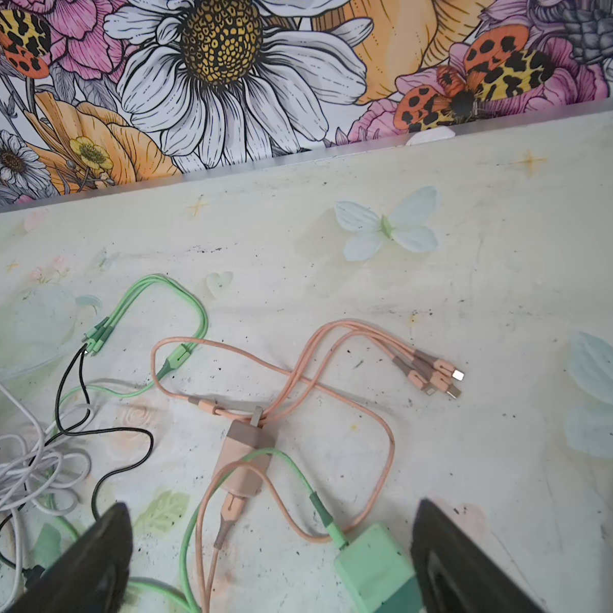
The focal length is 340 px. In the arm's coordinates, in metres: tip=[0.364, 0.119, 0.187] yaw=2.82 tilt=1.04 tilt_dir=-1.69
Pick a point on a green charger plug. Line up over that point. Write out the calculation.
Green charger plug: pixel (374, 567)
Going straight down, the gripper lands at: (348, 533)
Offset right in the image: about 0.016 m
Offset up in the image: about -0.018 m
Image right, in the arm's axes = (cos(yaw), sin(yaw)) = (cos(2.82), sin(2.82)) = (-0.949, 0.316)
Image up, in the arm's axes = (-sin(yaw), cos(yaw)) = (-0.316, -0.949)
Move = offset right * image right + offset up * image up = 0.016 * (-0.949, 0.316) + (-0.018) * (-0.316, -0.949) = (-0.009, 0.022) m
New position = tip + move = (0.364, 0.119) + (-0.009, 0.022) = (0.355, 0.141) m
Length of the move = sqrt((-0.009)^2 + 0.022^2) = 0.024 m
Already lined up (within 0.02 m)? 0.024 >= 0.02, so no
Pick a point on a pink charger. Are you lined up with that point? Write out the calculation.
Pink charger: pixel (244, 447)
Going straight down, the gripper lands at: (348, 533)
Offset right in the image: about -0.063 m
Offset up in the image: about 0.051 m
Image right, in the arm's axes = (cos(yaw), sin(yaw)) = (cos(2.82), sin(2.82)) = (-0.949, 0.316)
Image up, in the arm's axes = (-sin(yaw), cos(yaw)) = (-0.316, -0.949)
Move = offset right * image right + offset up * image up = -0.063 * (-0.949, 0.316) + 0.051 * (-0.316, -0.949) = (0.044, -0.068) m
New position = tip + move = (0.364, 0.119) + (0.044, -0.068) = (0.408, 0.051) m
Length of the move = sqrt(0.044^2 + (-0.068)^2) = 0.081 m
Lined up (within 0.02 m)? 0.081 >= 0.02, so no
